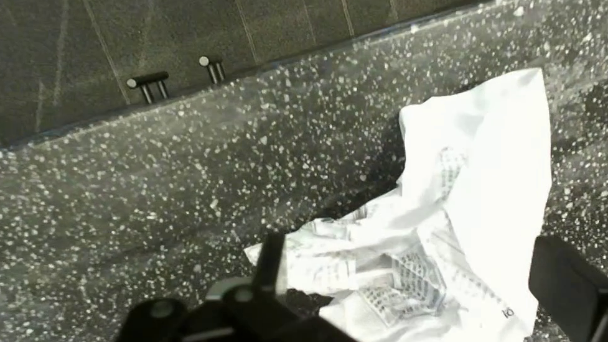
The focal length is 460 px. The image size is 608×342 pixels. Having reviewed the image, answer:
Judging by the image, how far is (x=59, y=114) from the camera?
42.18 inches

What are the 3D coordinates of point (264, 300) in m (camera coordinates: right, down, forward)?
(-0.009, 0.030, 0.106)

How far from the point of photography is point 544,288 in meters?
0.140

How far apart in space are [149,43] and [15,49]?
0.286 m

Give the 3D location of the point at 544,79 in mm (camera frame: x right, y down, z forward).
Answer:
(129, -49, 240)

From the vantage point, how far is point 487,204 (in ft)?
0.681

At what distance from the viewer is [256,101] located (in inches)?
9.24

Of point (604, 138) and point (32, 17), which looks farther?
point (32, 17)

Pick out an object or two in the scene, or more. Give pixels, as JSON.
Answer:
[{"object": "crumpled paper", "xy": [471, 227]}]

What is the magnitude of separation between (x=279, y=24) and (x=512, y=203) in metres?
0.925

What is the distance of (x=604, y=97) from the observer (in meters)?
0.245

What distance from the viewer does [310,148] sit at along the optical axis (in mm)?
243

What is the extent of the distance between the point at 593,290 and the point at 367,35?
165 mm

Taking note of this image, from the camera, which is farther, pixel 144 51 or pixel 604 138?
pixel 144 51

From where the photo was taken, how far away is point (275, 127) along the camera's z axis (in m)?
0.239

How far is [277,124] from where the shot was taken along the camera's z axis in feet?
0.782

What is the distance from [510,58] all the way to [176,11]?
0.936 metres

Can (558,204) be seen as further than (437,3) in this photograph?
No
